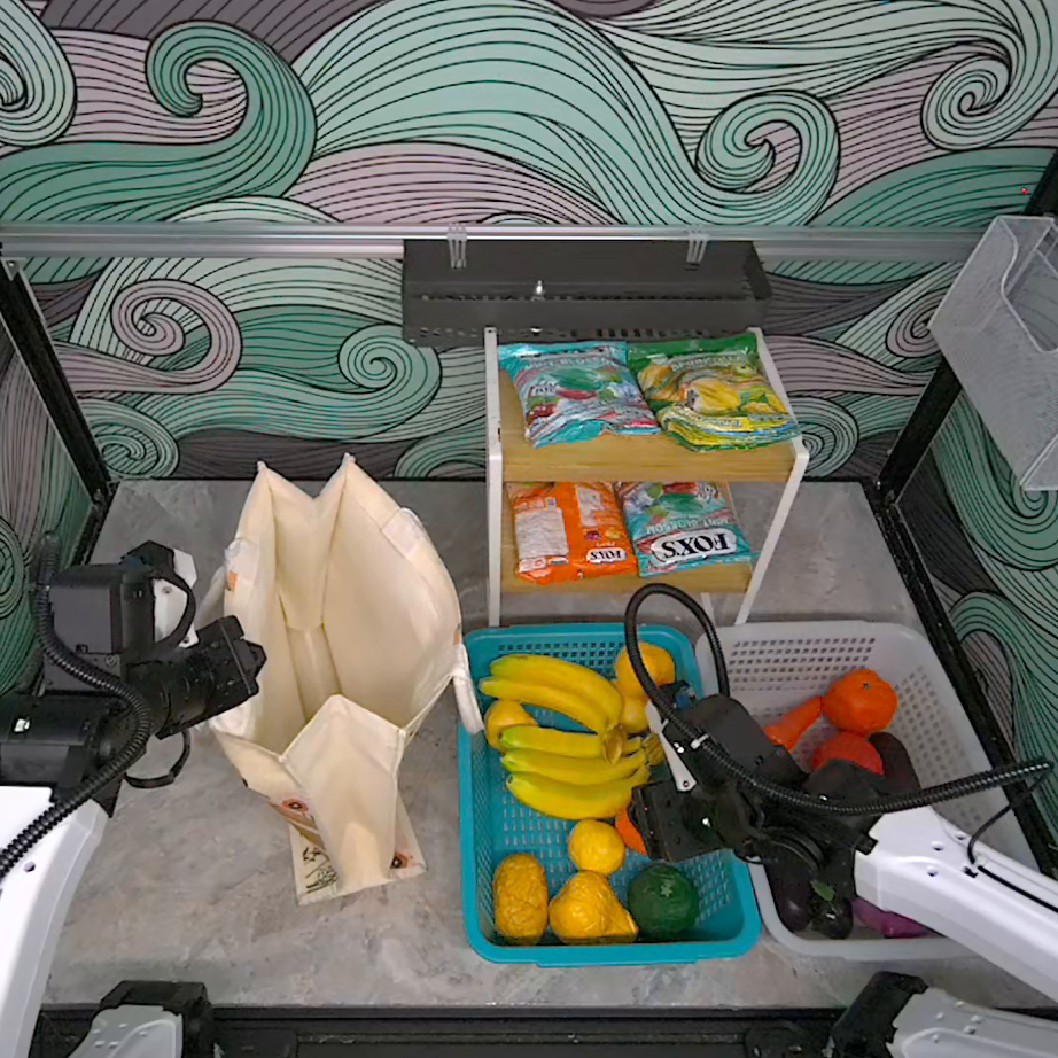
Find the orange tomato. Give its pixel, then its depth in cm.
(858, 702), 93.3 cm
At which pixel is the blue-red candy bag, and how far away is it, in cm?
(563, 393), 79.2 cm
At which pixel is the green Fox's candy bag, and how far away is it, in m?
(675, 522), 0.930 m
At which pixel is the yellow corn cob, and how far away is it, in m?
(521, 895), 0.808 m
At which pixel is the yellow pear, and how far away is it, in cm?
(586, 911), 78.6 cm
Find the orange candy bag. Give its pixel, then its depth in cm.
(562, 530), 93.4 cm
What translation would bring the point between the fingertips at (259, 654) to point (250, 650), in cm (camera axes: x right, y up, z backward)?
-0.3, 0.6, 1.9
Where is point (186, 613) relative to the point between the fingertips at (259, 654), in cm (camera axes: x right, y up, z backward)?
-2.3, 4.7, 13.2
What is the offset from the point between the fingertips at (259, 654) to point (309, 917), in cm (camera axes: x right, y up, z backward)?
2.6, -27.9, -10.0
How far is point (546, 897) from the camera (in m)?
0.817
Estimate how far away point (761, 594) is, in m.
0.905
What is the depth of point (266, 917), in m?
0.847
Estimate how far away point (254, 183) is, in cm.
93.6
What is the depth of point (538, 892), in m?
0.812
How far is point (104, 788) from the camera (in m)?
0.463
